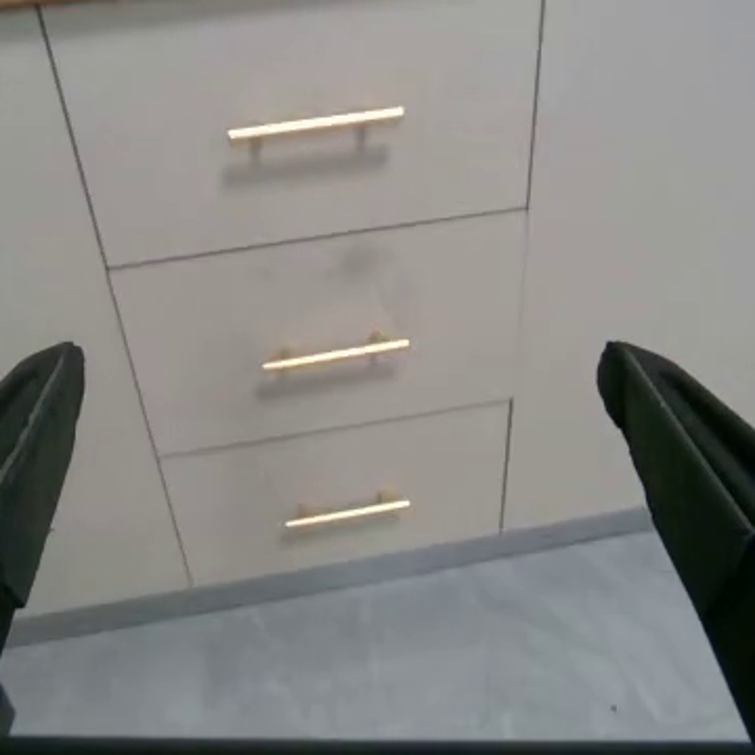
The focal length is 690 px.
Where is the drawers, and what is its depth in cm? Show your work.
Location: (330, 315)
Opposite edges: (136, 365), (515, 303)
Size in the image = √((515 − 136)² + (365 − 303)²) = 384 px
Physical size ≈ 39.2 cm
Distance = focal length × physical size / size in the image = 690 × 39.2 / 384 = 70.4 cm
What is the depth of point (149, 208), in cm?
60.5
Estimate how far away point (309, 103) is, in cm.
58.1
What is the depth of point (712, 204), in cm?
70.2
